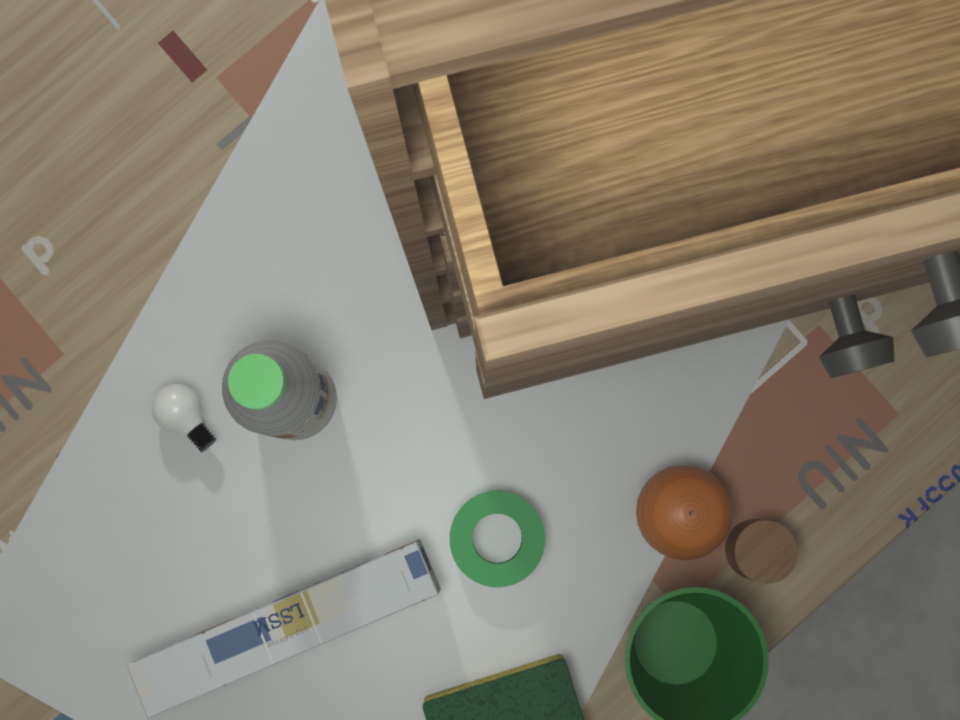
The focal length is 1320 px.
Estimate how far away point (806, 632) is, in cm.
171.2
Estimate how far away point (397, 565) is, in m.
0.81
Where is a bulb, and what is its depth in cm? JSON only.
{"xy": [182, 414], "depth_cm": 84.0}
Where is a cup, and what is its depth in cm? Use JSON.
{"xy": [696, 657], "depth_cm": 85.1}
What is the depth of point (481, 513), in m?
0.84
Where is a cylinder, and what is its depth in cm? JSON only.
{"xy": [761, 550], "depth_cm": 82.7}
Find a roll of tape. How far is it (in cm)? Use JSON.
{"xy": [485, 567], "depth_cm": 84.1}
